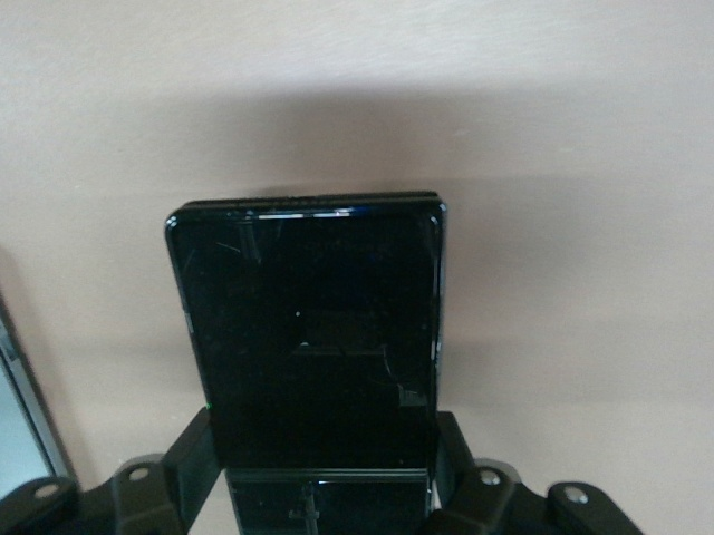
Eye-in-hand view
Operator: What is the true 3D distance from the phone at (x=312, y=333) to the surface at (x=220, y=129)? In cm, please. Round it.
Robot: 8 centimetres
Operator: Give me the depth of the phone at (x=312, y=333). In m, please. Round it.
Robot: 0.12 metres
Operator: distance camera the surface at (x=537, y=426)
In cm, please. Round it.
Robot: 19 centimetres
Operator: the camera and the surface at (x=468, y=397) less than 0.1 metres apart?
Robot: no
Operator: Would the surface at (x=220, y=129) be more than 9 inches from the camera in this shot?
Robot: no
